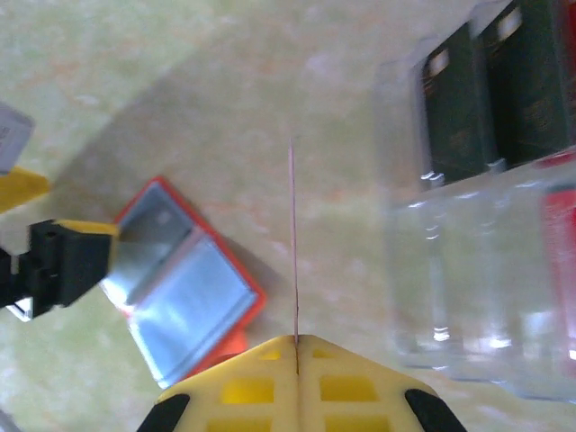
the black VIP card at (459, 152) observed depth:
0.200 m
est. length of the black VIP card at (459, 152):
0.084 m
